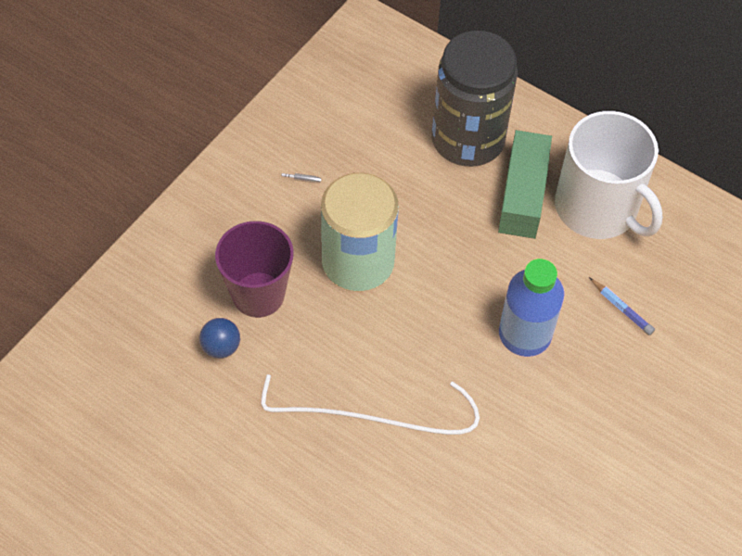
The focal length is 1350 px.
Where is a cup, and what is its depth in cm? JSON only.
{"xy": [255, 264], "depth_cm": 134.8}
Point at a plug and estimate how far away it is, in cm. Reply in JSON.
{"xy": [303, 177], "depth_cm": 141.5}
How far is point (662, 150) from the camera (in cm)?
179.0
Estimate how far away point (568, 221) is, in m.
1.394
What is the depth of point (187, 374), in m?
1.303
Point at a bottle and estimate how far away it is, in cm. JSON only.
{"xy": [531, 309], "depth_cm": 124.8}
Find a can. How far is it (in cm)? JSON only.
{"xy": [359, 231], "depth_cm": 126.1}
